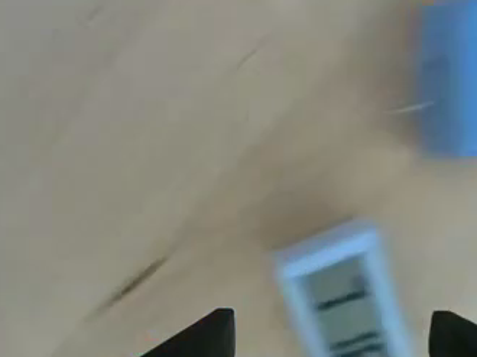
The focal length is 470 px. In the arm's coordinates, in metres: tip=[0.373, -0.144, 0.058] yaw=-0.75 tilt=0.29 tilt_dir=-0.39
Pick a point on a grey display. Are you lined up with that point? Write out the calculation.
Grey display: at (347, 315)
Spot straight below the gripper: (276, 267)
Gap right in the picture ≈ 0.022 m
Gap up in the picture ≈ -0.016 m
Picture right, in the arm's axes = (cos(yaw), sin(yaw)) = (cos(-0.75), sin(-0.75)) = (0.732, -0.682)
Picture up, in the arm's axes = (-sin(yaw), cos(yaw)) = (0.682, 0.732)
Move = gap right × picture right + gap up × picture up = 0.022 × (0.732, -0.682) + (-0.016) × (0.682, 0.732) = (0.005, -0.027) m
Goal = tip + move = (0.373, -0.144) + (0.005, -0.027) = (0.378, -0.171) m
Distance to move = √(0.005² + (-0.027)²) = 0.027 m
Lined up (within 0.02 m)? 0.027 ≥ 0.02, so no
